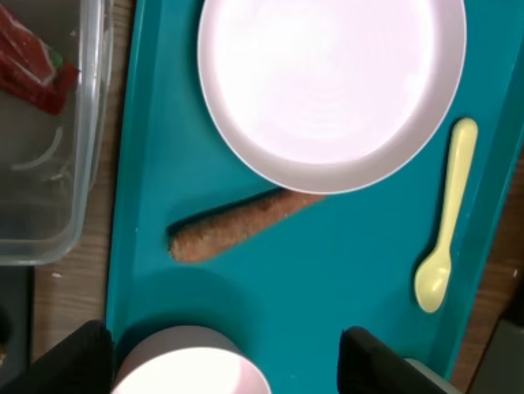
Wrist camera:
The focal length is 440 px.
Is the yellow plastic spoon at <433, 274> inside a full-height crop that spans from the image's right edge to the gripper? Yes
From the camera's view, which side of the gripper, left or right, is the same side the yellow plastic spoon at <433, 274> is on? Right
